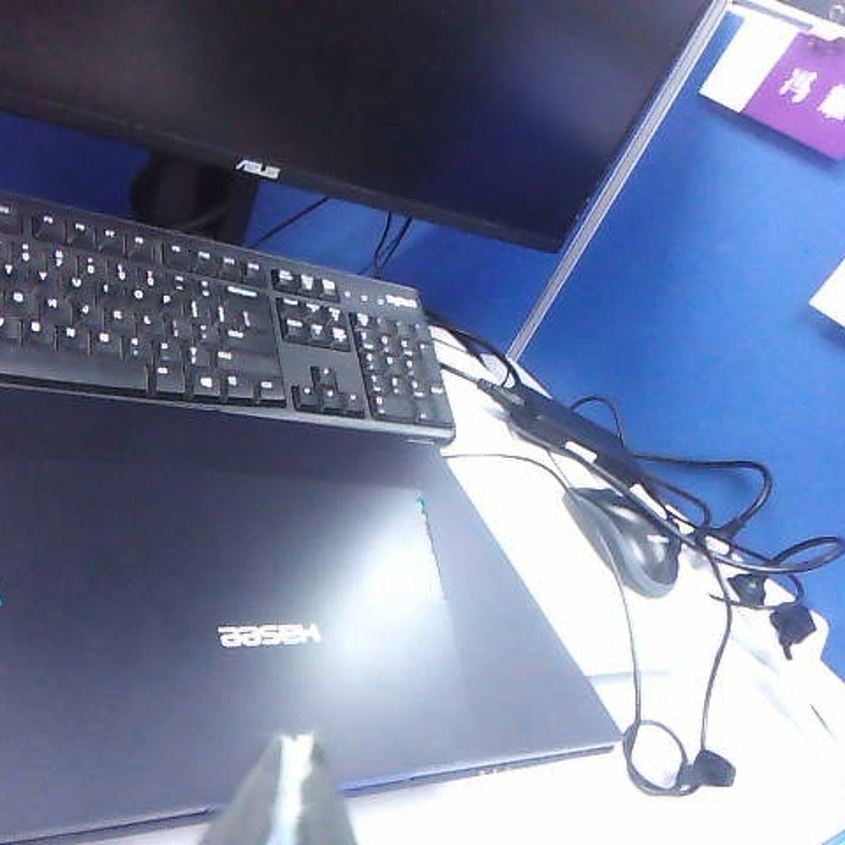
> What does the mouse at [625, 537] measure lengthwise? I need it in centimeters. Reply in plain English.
10.2 cm end to end.
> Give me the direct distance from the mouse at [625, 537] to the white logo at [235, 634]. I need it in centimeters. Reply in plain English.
32.8 cm
